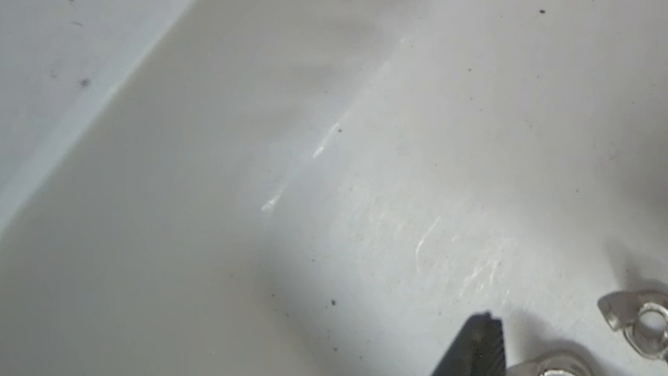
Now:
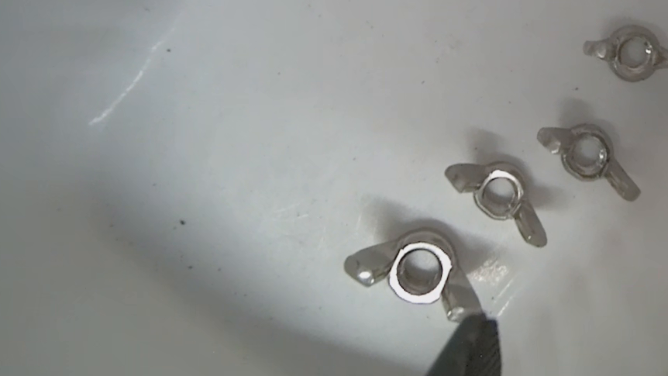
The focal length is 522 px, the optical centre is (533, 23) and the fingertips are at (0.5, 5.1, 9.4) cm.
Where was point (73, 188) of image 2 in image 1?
[244, 255]
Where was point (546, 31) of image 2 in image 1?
out of view
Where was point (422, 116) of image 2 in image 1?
[573, 226]
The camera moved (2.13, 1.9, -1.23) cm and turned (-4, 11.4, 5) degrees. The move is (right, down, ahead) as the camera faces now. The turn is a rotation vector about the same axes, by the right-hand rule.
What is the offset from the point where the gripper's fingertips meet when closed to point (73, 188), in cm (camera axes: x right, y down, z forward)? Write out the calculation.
Match in image 1: (244, 255)
Lens distortion: small
With the camera's turn undone = (244, 255) rotated by (4, -11.4, -5) degrees = (126, 273)
Disparity in y = 273 - 188 = 85 px
Pixels from centre = 273 - 23 = 250 px
Depth = (focal length * move down - pixels from centre * move ahead) / disparity = (522 * 1.9 - 250 * (-1.23)) / 85 = (991.8 - (-307.5)) / 85 = 1299.3 / 85 = 15.3 cm
Right of the camera: about -13.6 cm
Down from the camera: about 4.5 cm
Offset = (right, down, depth) - fingertips = (-13.6, 4.5, 15.3) - (0.5, 5.1, 9.4) = (-14.1, -0.6, 5.9) cm
Between the fingers? no
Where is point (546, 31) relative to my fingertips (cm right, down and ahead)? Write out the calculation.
Match in image 1: out of view, so can't triangulate
Depth: about 16.2 cm
Right of the camera = (x - centre x) * depth / focal length = (546 - 533) * 16.2 / 522 = 0.4 cm
Down from the camera = (y - centre y) * depth / focal length = (31 - 23) * 16.2 / 522 = 0.2 cm
Offset = (right, down, depth) - fingertips = (0.4, 0.2, 16.2) - (0.5, 5.1, 9.4) = (-0.1, -4.9, 6.8) cm
Between the fingers? no
